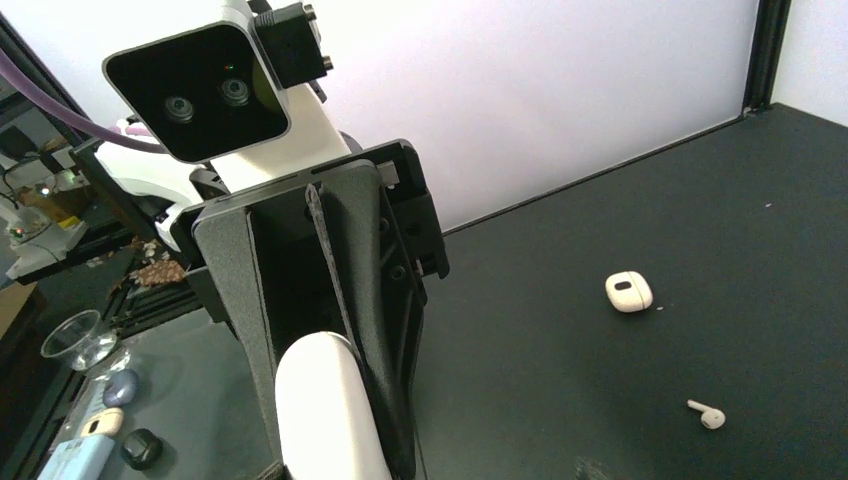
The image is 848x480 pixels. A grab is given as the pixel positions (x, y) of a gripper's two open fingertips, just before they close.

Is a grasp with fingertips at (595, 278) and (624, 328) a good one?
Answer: No

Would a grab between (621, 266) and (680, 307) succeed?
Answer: No

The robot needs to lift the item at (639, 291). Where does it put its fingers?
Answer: [[600, 302], [655, 291]]

